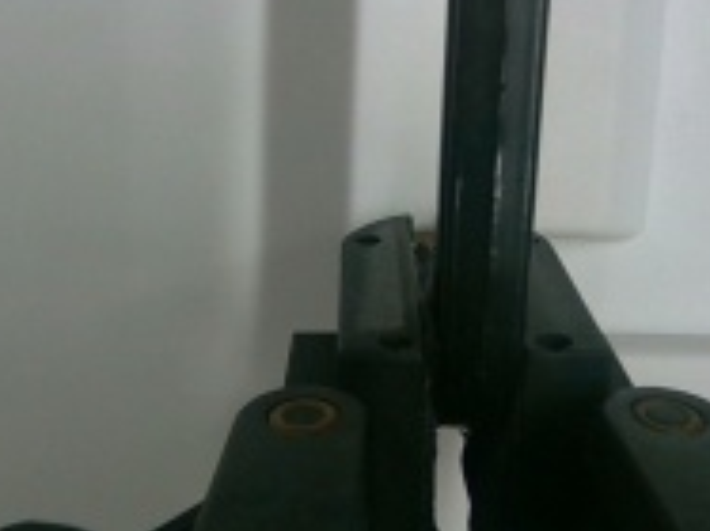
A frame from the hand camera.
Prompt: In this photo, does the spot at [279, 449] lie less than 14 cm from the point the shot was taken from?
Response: yes

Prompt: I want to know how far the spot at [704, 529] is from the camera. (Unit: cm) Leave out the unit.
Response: 6.1

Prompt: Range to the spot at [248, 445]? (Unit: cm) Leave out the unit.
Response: 7.1

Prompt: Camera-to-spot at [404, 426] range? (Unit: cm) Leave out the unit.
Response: 8.1

